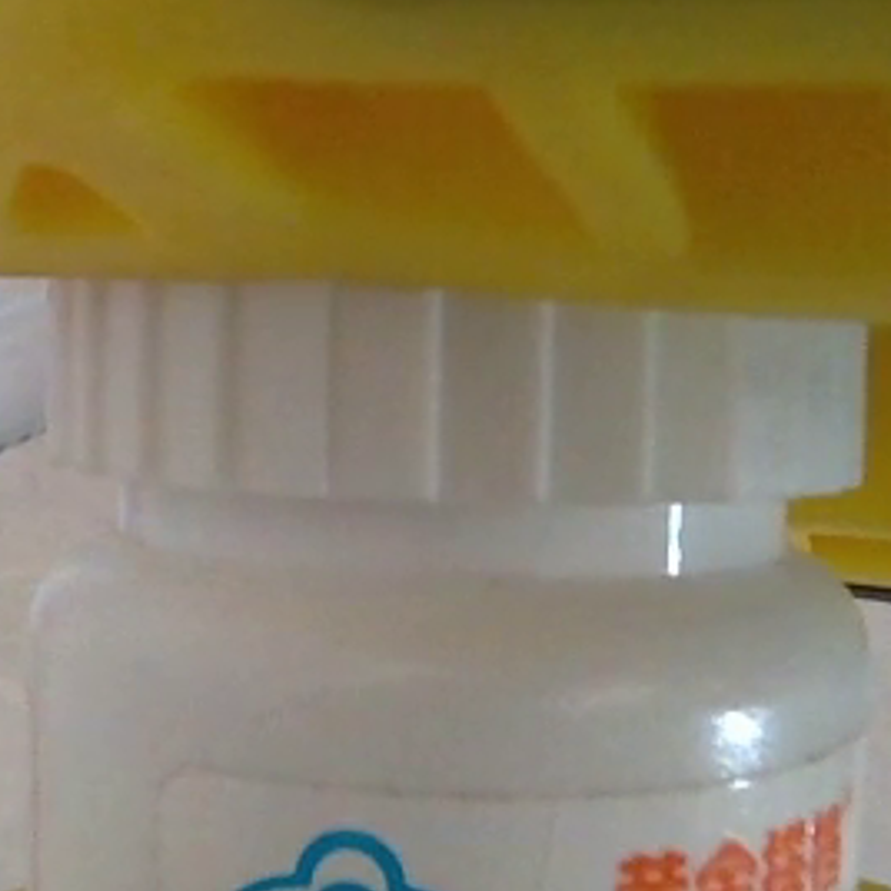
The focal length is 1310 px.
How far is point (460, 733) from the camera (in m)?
0.052
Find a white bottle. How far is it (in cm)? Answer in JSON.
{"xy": [447, 686], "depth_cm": 5.2}
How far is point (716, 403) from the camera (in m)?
0.055
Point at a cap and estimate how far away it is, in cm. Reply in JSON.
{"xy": [337, 393], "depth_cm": 5.4}
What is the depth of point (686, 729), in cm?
5.3
